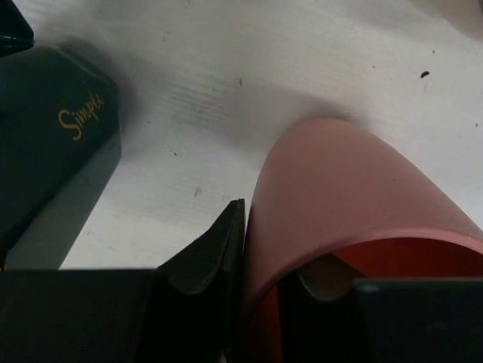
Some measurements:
For the pink cup at x=356, y=188 versus the dark green cup at x=47, y=131 in the camera frame, the vertical direction is down.
The pink cup at x=356, y=188 lies, in relation to the dark green cup at x=47, y=131, on the right side of it in the image.
